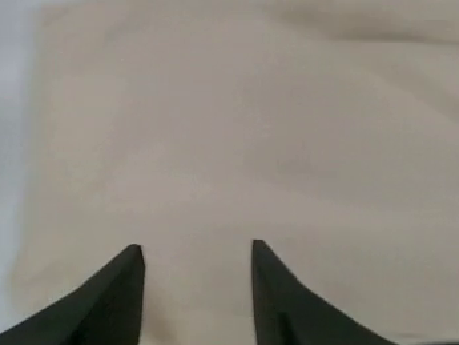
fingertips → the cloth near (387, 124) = 19.8 cm.
